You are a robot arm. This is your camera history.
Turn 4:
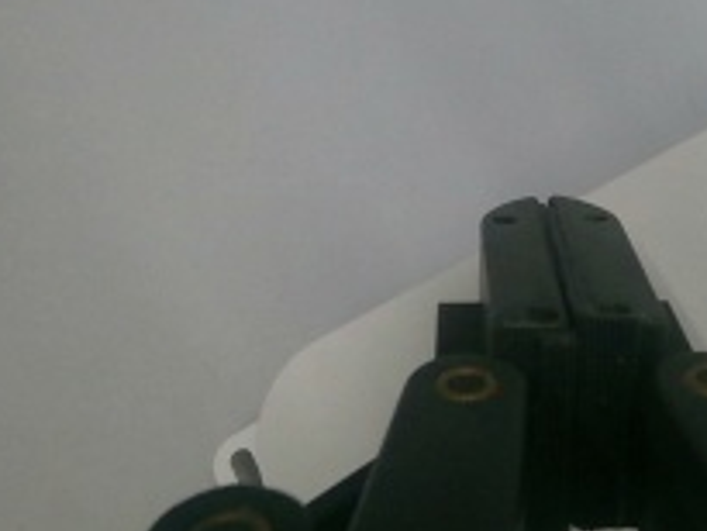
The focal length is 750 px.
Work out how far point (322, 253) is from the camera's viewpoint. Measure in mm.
154 millimeters

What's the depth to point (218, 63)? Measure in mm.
168 millimeters

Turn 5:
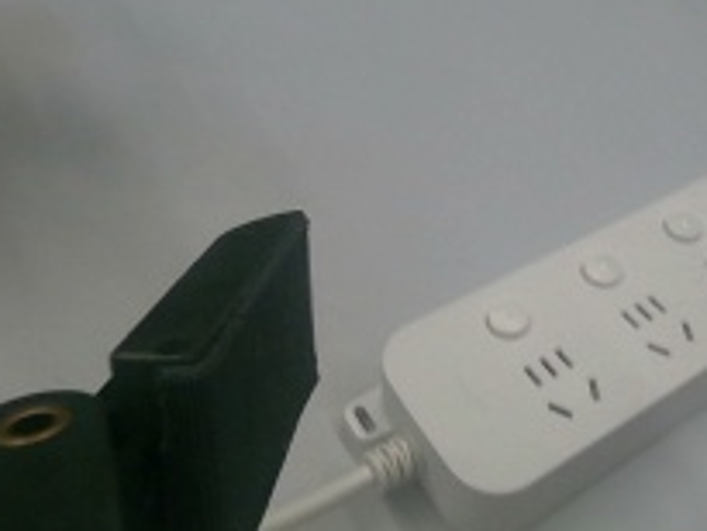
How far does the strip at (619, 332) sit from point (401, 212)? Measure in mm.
122 millimeters

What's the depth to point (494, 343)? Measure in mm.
246 millimeters

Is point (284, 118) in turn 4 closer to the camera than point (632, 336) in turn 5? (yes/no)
yes

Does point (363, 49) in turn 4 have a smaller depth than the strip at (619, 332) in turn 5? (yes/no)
yes

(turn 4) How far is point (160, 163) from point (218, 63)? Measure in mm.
26 millimeters

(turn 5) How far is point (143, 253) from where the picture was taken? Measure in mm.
325 millimeters

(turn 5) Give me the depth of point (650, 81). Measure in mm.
402 millimeters

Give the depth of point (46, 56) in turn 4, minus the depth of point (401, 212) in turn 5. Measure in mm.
-164 millimeters

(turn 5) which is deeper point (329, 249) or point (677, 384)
point (329, 249)

